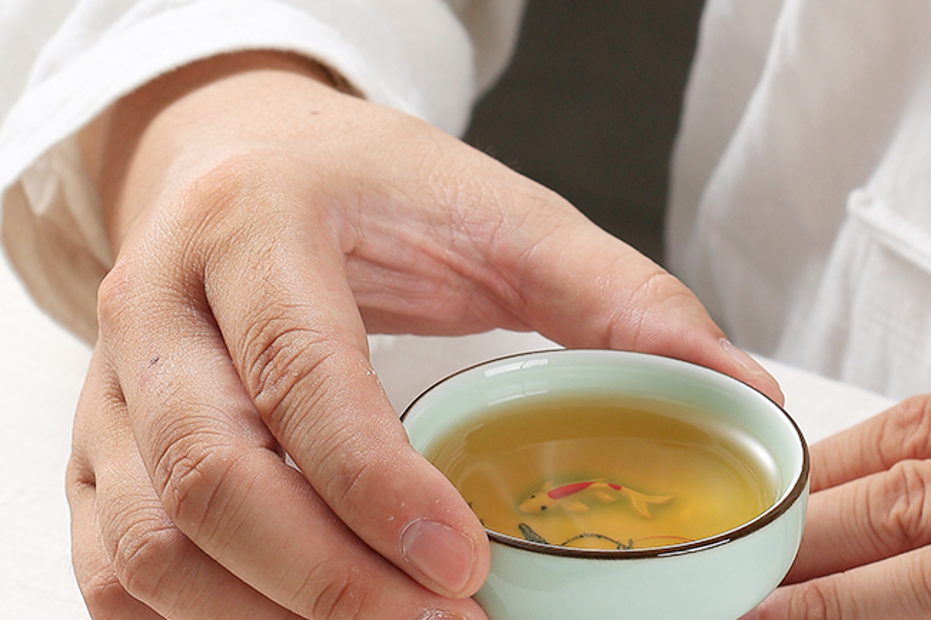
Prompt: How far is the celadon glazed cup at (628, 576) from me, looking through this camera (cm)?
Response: 30.4

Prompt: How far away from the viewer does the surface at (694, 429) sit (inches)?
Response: 14.0

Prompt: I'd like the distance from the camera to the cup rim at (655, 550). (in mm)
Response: 303

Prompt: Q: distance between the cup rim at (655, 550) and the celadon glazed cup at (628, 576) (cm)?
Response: 0.6

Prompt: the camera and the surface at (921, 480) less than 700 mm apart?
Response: Yes.

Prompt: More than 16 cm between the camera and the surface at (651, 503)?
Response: Yes.

